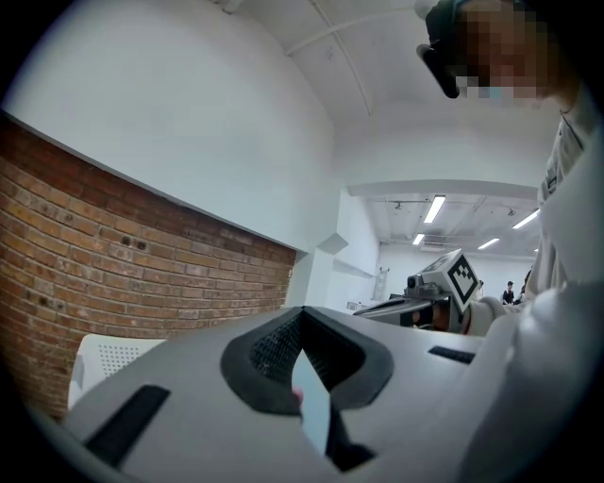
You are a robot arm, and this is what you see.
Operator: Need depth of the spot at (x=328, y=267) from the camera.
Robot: It's about 1416 mm away.
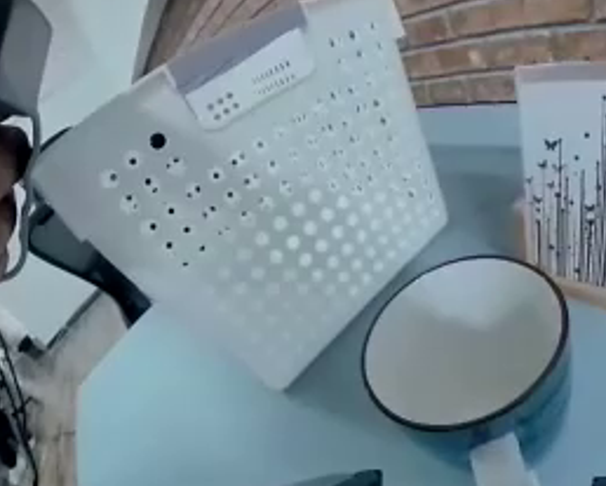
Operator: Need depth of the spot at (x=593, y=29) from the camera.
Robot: It's about 334 mm away.
